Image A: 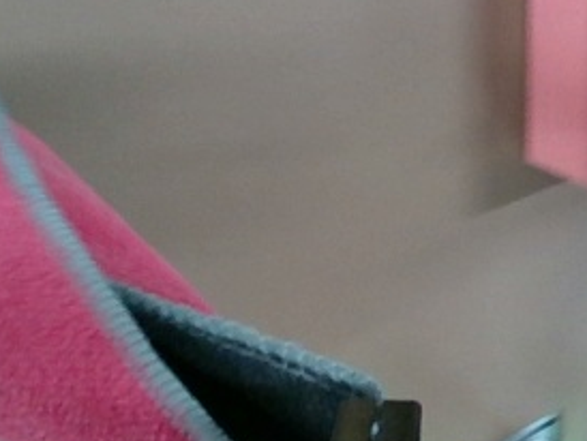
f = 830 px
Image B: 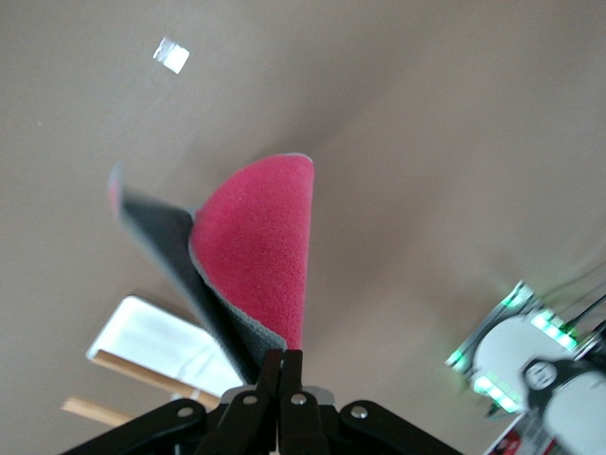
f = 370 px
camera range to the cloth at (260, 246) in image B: 22.2 centimetres
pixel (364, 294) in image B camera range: 57.1 centimetres
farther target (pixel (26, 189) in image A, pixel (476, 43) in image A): Pixel (476, 43) in image A
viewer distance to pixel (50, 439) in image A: 17.4 centimetres
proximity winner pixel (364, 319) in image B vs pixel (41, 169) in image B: Pixel (41, 169) in image B
